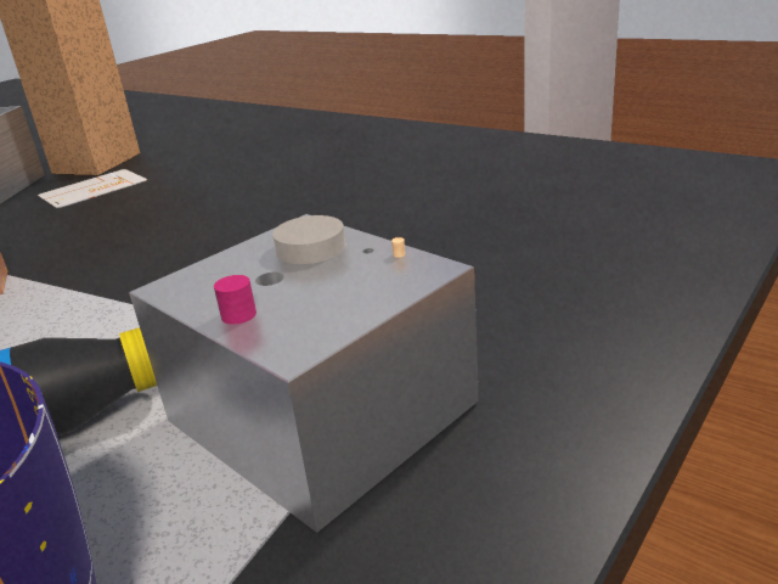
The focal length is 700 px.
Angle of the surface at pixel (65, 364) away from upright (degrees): 48
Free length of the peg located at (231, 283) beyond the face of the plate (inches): 0.6
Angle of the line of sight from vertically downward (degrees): 61
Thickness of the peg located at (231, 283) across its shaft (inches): 0.5
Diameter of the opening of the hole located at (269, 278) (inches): 0.5
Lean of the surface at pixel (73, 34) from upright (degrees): 0
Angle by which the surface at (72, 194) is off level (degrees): 0
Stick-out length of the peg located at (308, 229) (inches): 0.4
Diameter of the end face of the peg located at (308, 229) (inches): 1.3
